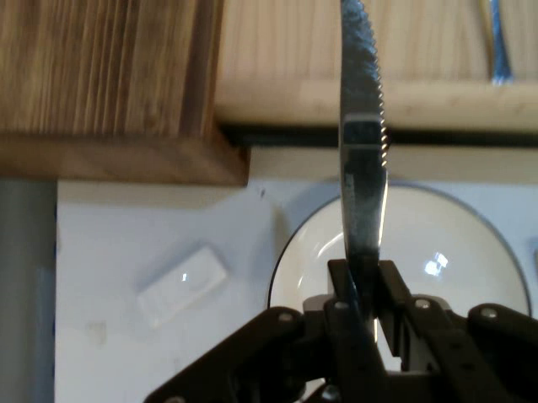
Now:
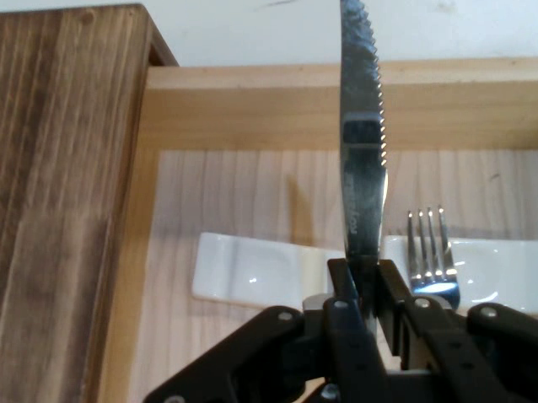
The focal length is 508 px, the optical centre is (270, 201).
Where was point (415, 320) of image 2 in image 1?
on the gripper
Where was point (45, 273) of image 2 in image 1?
out of view
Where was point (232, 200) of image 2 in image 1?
out of view
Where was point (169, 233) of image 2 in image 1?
out of view
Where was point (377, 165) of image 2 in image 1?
moved
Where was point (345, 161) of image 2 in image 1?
moved
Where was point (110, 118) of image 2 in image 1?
out of view
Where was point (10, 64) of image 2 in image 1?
out of view
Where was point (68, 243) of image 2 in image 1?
out of view
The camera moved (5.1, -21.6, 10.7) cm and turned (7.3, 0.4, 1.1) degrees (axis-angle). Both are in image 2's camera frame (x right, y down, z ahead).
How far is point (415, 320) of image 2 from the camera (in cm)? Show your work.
Match in image 1: it moves with the camera, so can't triangulate
Estimated depth ≈ 12.9 cm
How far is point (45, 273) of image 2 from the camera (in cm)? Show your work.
Match in image 1: out of view, so can't triangulate
Estimated depth ≈ 25.4 cm
